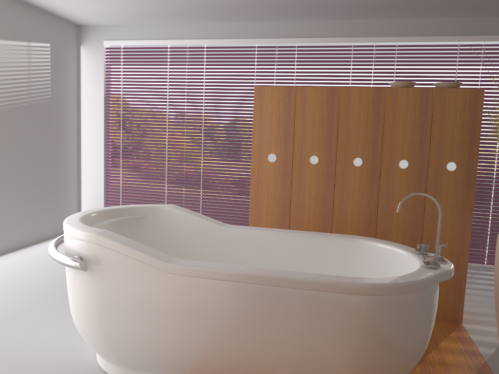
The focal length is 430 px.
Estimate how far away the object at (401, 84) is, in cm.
279.4
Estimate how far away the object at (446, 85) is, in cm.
273.6
